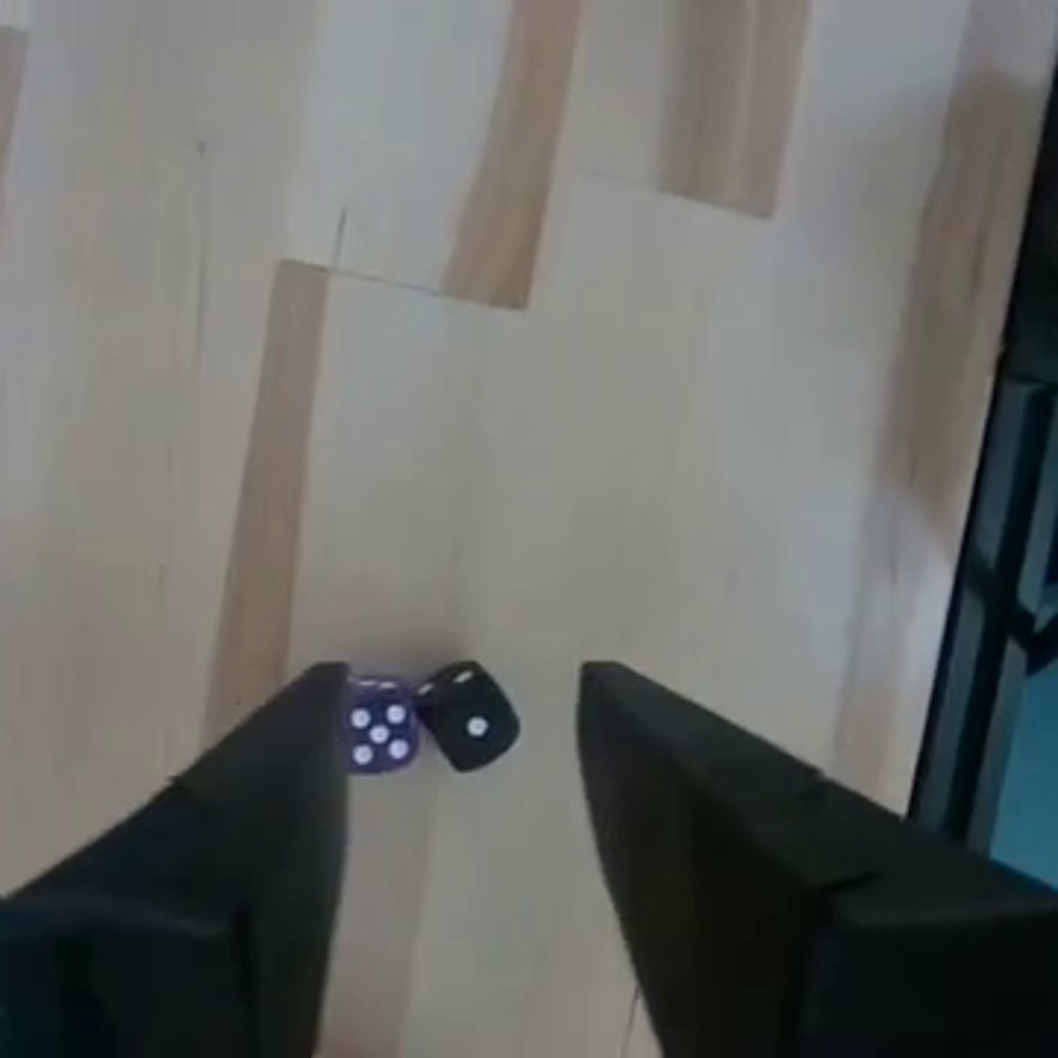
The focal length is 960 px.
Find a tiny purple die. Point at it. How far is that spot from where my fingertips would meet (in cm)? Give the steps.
Where the fingertips would meet: at (476, 704), depth ≈ 11.0 cm
Tiny purple die: at (386, 730), depth ≈ 15.6 cm
Forward = object depth - fingertip depth = 15.6 - 11.0 = 4.6 cm
Right of the fingertips ≈ -1.0 cm
Down from the fingertips ≈ 1.2 cm
Total distance = √(forward² + right² + down²) = √(4.6² + (-1.0)² + 1.2²) = 4.9 cm
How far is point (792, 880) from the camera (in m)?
0.062
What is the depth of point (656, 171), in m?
0.168
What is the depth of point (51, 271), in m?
0.149
